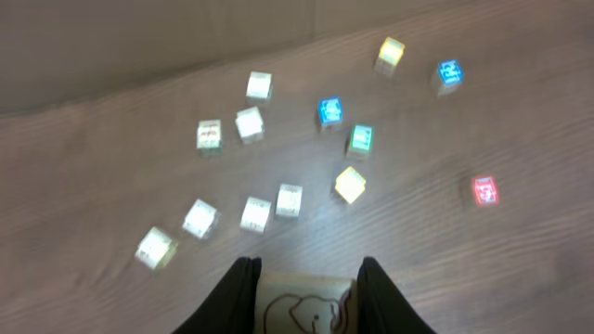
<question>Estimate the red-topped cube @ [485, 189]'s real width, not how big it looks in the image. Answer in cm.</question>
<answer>3 cm.</answer>
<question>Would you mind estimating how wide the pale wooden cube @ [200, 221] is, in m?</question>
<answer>0.04 m.</answer>
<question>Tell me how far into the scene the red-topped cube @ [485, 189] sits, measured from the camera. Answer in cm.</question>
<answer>39 cm.</answer>
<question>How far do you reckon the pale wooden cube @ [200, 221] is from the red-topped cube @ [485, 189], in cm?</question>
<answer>36 cm.</answer>
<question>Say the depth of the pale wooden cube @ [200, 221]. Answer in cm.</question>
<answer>37 cm.</answer>
